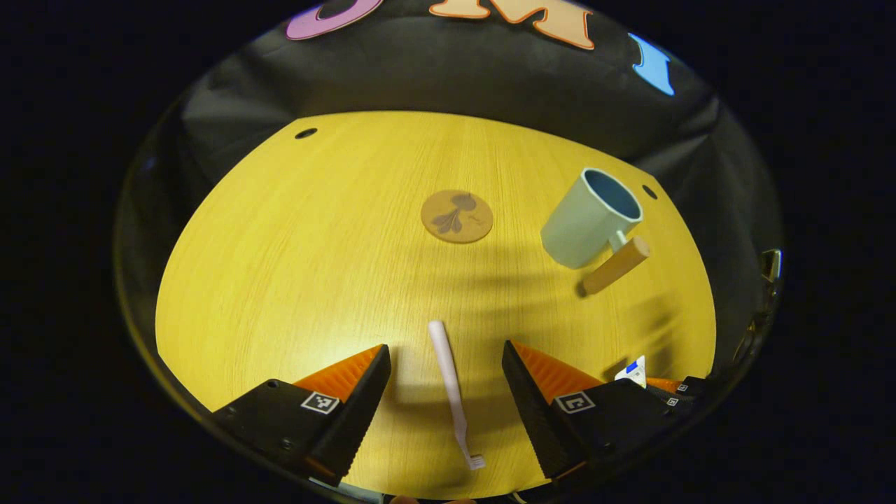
The round coaster at column 456, row 214 is the goal; which way does the cup move relative to the camera: farther or closer?
farther
Going by the image alone, is the round coaster at column 456, row 214 on the right or the left of the cup?
left
If the fingers spread to 5.4 centimetres, is the round coaster at column 456, row 214 too wide for them? (Y/N)
Y
